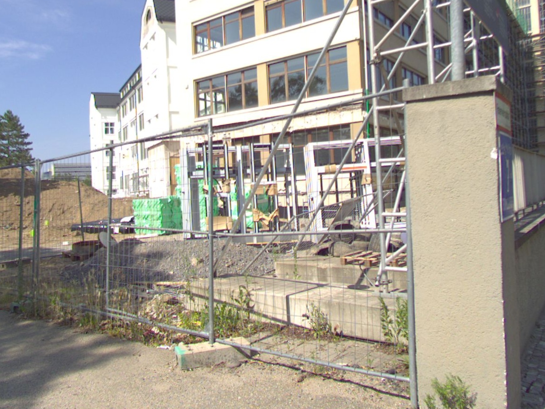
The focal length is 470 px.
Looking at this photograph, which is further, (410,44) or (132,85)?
(132,85)

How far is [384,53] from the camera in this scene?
4432mm

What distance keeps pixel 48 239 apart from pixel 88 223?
2.68 m

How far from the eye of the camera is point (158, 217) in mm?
16917

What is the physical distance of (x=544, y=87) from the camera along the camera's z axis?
226 feet

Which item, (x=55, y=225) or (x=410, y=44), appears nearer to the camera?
(x=410, y=44)

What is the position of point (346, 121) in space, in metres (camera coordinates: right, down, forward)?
(3.82, -4.24, 24.99)

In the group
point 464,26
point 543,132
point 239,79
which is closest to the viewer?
point 464,26

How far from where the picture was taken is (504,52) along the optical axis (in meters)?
7.50

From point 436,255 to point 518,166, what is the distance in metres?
4.65

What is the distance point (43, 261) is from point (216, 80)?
22211mm

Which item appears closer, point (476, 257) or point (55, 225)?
point (476, 257)

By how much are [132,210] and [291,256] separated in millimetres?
11272

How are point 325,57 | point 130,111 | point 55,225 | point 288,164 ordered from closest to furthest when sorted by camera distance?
point 325,57 < point 288,164 < point 55,225 < point 130,111

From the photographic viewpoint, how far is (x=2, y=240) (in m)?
17.1

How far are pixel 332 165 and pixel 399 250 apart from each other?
4753 mm

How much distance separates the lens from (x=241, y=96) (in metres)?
35.7

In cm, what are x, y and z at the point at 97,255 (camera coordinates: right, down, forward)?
(-369, 105, 963)

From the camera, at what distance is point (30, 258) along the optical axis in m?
12.4

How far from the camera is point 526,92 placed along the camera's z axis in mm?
66940

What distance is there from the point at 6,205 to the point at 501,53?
72.7 ft

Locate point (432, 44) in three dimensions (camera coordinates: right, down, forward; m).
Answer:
(1.39, -1.36, 4.19)

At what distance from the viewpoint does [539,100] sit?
2620 inches
